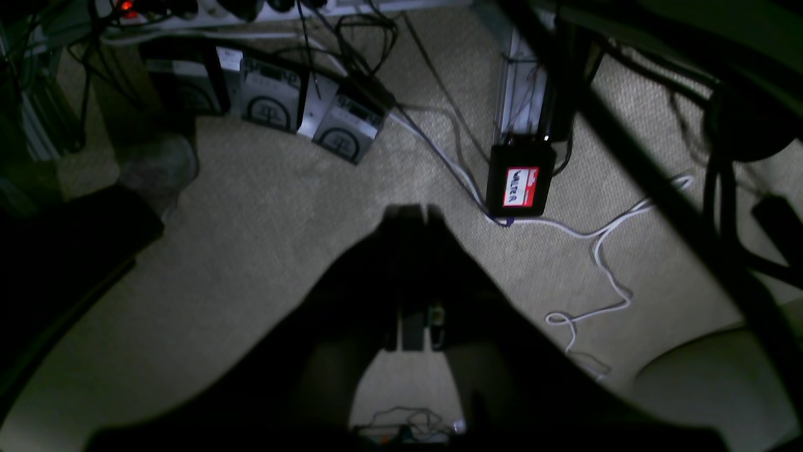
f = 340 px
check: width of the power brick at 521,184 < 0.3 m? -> yes
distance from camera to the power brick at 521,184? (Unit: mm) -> 584 mm
